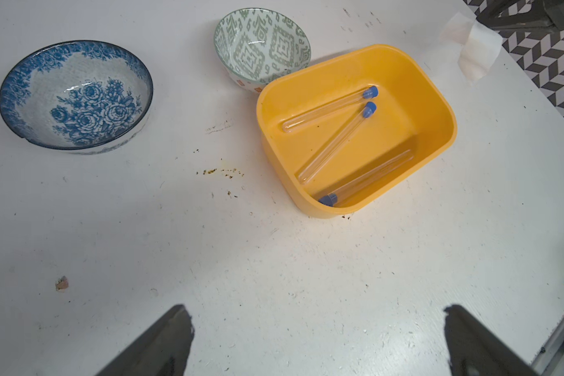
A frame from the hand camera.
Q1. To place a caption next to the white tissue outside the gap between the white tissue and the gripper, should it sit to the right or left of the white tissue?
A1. right

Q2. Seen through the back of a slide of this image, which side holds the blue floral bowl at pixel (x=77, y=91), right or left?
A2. right

